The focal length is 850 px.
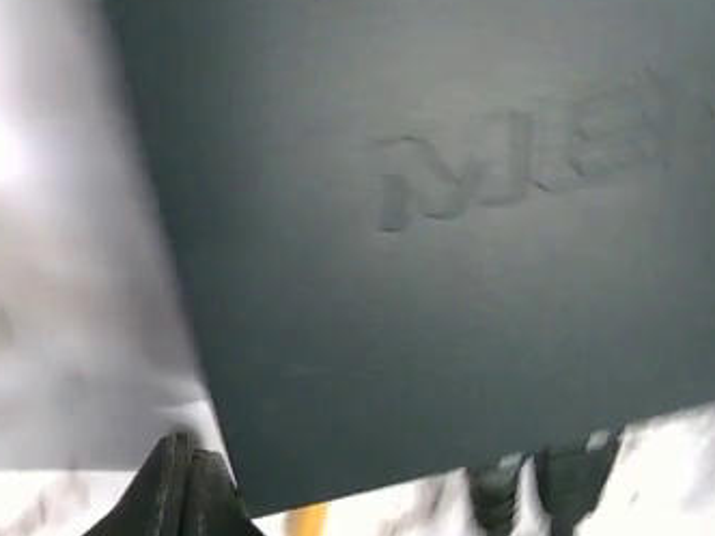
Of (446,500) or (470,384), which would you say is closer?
(470,384)

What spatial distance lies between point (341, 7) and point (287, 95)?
0.01 meters

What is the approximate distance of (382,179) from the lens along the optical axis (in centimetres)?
11.9

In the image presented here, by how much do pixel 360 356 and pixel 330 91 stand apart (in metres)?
0.04

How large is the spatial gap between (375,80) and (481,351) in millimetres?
47

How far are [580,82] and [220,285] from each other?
56mm

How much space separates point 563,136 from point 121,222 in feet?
0.21

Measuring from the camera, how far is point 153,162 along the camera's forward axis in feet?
0.36

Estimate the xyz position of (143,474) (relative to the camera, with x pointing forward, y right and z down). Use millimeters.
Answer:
(121, -32, 31)

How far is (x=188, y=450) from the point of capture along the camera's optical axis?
0.13 meters

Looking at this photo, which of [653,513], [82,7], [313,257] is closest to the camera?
[82,7]

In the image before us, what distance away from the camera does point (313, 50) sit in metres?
0.11

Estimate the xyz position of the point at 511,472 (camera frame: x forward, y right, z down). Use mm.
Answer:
(184, 33, 44)

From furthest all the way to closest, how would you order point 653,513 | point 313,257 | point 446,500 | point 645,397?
point 653,513, point 446,500, point 645,397, point 313,257

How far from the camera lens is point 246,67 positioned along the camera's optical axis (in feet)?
0.35

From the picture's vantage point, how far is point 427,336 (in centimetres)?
13.1

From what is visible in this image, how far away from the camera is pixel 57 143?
106mm

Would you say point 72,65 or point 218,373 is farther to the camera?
point 218,373

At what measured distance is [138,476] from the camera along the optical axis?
12.0 cm

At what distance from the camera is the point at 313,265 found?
12.1 centimetres

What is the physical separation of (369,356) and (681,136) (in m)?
0.06

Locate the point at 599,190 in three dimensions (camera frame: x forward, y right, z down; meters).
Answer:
(0.131, 0.035, -0.011)
